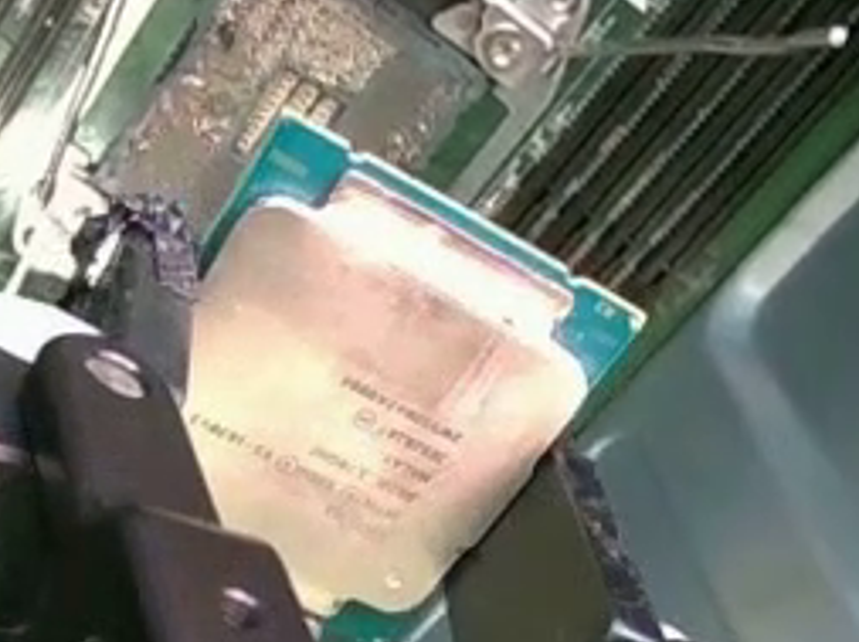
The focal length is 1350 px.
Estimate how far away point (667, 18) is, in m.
0.244
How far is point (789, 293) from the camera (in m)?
0.260
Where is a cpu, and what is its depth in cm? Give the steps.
Pixel: (388, 395)
Opposite edges: (207, 267), (513, 493)
Apparent size = √((513 − 207)² + (493 − 267)²) = 380 px
Real size ≈ 4.4 cm
Depth = focal length × real size / apparent size = 1350 × 4.4 / 380 = 15.6 cm
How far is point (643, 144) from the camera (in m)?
0.254
